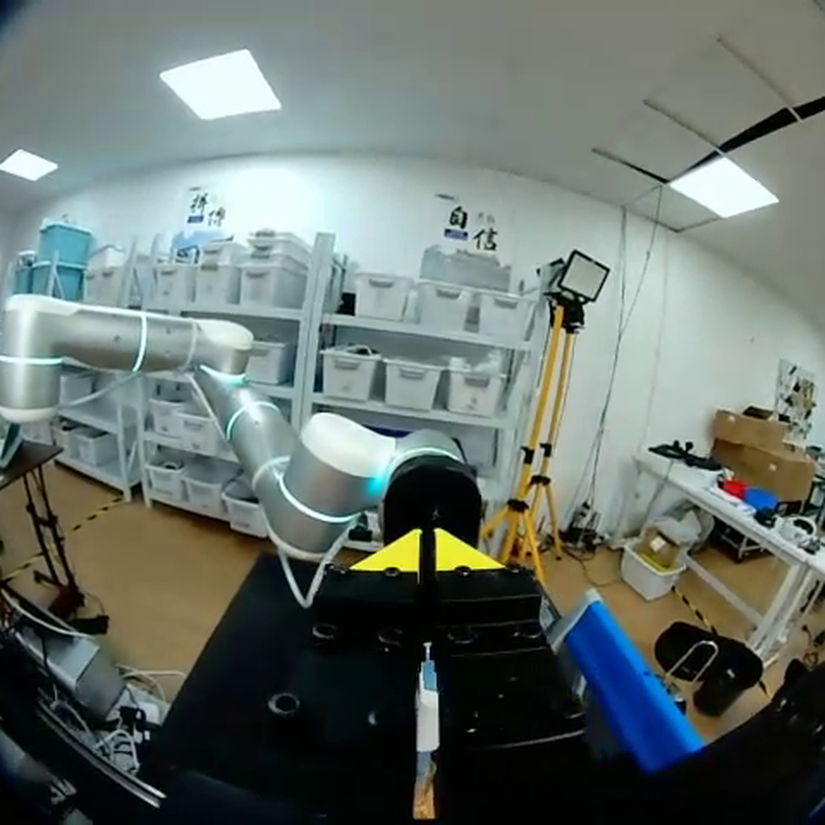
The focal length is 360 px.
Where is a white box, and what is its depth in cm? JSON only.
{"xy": [409, 378], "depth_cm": 175.2}
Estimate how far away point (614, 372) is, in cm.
243.5
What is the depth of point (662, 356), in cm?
245.3
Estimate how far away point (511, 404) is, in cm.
223.0
